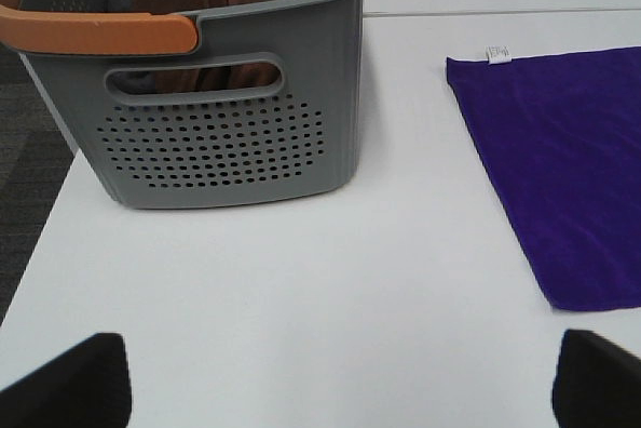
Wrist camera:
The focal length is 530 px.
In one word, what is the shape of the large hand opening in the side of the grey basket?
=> Oblong
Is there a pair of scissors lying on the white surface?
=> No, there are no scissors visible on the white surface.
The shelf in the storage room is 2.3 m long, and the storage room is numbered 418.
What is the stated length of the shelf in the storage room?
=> The shelf in the storage room is 2.3 m long.
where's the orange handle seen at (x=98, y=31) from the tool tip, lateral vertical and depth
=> Move 5.7 inches left, 2.7 inches up and 9.7 inches forward.
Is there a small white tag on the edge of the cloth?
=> Yes, there is.
